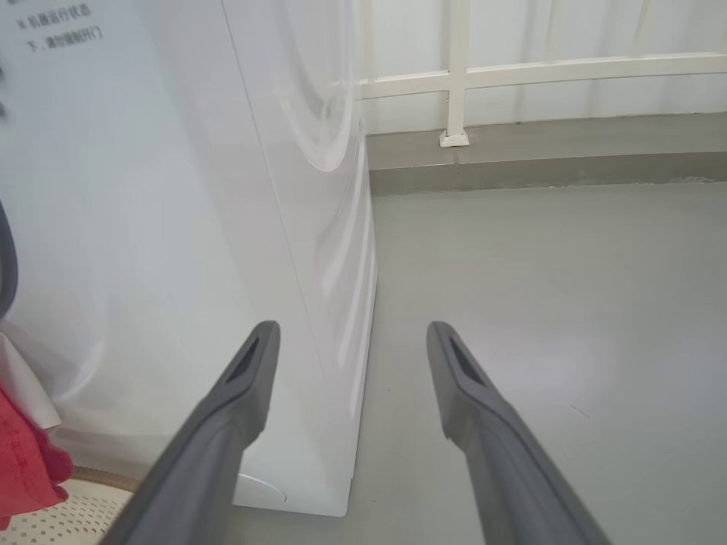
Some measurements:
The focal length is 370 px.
Looking through the camera, the white railing at (538, 67) is about 88 cm away.
The distance from the camera to the point at (642, 209) is 79 cm.
The front-to-back separation from the point at (241, 166) back to the point at (319, 196) is 13 cm.
The range from the camera to the point at (600, 303) is 61 cm.
